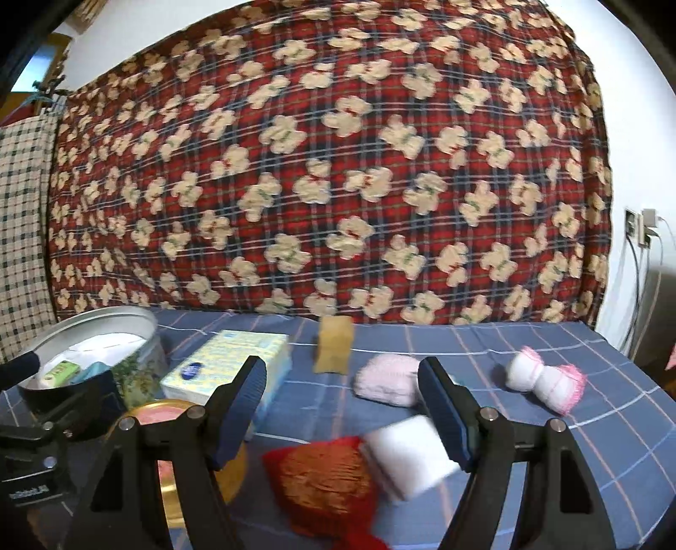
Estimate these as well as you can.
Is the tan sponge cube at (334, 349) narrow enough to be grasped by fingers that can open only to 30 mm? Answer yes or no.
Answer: No.
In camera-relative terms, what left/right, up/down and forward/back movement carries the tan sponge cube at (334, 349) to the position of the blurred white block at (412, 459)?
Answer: 57 mm right, 47 mm down, 155 mm back.
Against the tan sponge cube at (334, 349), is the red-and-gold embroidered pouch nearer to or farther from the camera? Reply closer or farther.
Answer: Closer.
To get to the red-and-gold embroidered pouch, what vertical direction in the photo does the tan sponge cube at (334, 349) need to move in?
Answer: Down.
